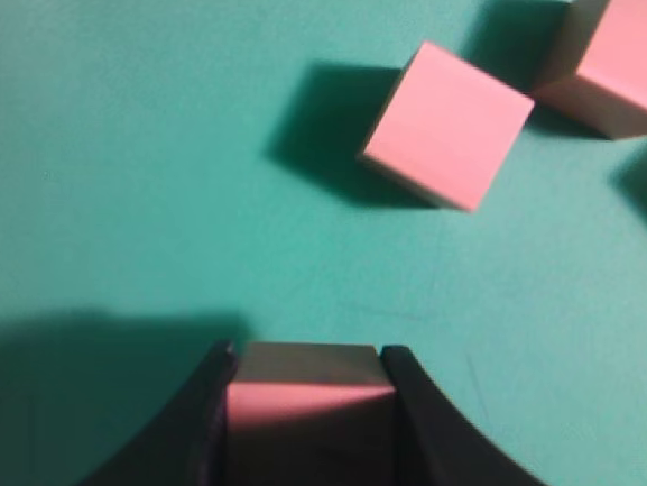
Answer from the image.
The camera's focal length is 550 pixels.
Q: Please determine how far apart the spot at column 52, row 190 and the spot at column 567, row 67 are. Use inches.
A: Best guess: 5.5in.
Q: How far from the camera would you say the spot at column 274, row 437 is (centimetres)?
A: Looks like 9.7cm.
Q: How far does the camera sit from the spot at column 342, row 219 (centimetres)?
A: It's roughly 15.9cm from the lens.
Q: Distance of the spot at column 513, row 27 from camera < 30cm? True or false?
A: True
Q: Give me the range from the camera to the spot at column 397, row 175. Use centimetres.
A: Estimated at 13.7cm.
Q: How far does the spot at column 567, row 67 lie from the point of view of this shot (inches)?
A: The depth is 5.4in.
